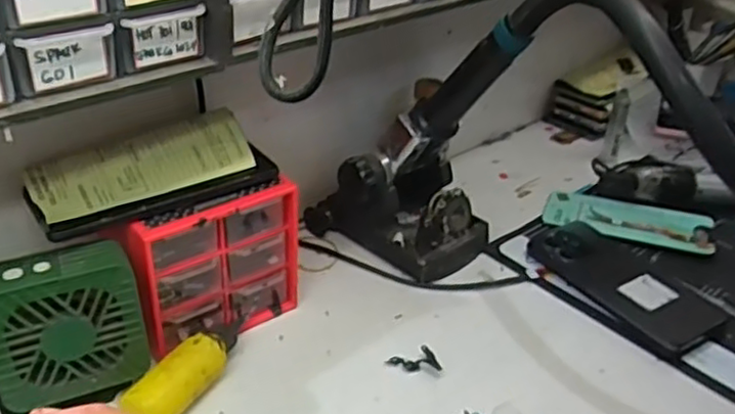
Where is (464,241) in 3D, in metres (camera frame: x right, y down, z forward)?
(0.089, 0.032, 0.655)

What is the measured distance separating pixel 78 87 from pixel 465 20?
1.513ft

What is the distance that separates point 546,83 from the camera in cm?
94.6

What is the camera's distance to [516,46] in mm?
533

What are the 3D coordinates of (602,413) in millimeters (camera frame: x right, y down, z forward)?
(171, 150, 521)

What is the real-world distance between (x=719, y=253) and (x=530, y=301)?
0.217 m

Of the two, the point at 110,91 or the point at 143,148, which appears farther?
the point at 143,148

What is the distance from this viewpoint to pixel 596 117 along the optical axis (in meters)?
0.900

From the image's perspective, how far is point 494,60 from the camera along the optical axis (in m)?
0.548

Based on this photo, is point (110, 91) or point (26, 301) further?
point (26, 301)

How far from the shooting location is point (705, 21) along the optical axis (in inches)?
42.18

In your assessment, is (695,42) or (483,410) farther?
(695,42)

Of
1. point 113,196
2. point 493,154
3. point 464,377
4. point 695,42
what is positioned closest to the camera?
point 113,196

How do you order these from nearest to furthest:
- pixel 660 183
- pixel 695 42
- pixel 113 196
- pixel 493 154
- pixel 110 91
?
pixel 110 91 → pixel 113 196 → pixel 660 183 → pixel 493 154 → pixel 695 42

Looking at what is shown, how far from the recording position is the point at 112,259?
1.527 ft

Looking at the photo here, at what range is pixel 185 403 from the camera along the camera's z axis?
0.486m

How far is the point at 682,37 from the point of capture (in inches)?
40.61

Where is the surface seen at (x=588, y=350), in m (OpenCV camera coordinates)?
(0.177, 0.115, 0.574)

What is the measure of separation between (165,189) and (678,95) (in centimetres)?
33.6

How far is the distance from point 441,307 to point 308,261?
131 millimetres

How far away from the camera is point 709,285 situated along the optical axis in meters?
0.656

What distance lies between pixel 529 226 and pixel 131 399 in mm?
428

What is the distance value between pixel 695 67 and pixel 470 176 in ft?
1.516
